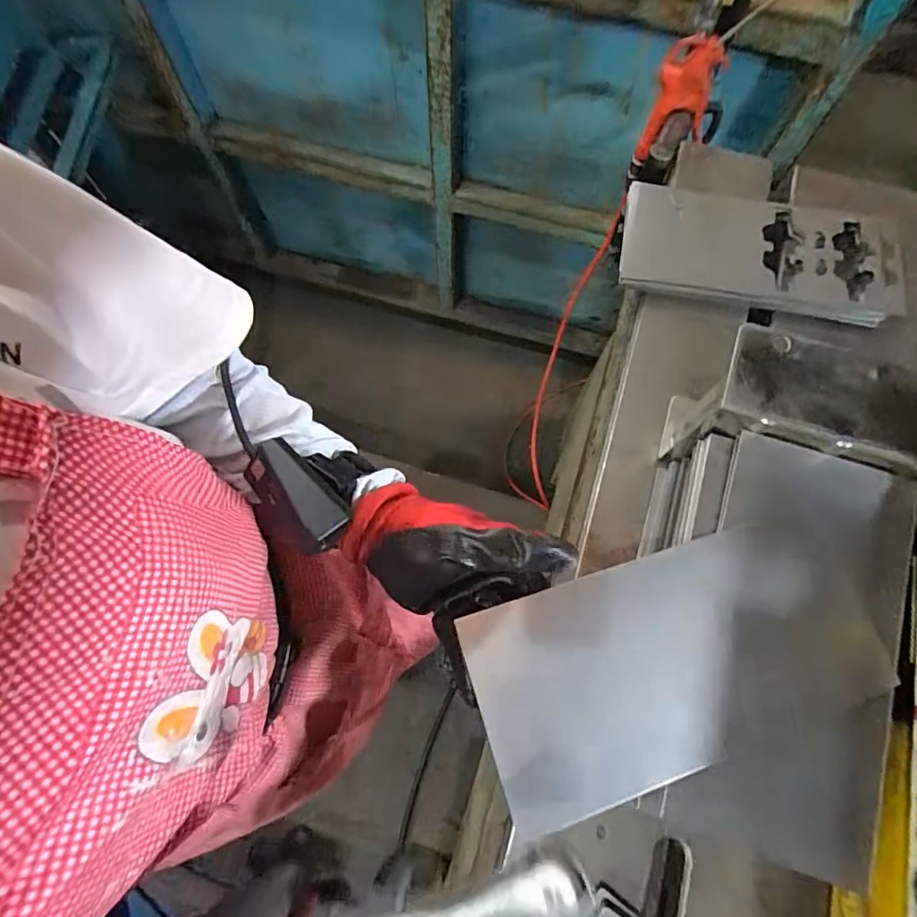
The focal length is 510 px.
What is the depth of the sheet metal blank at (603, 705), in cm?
30.2
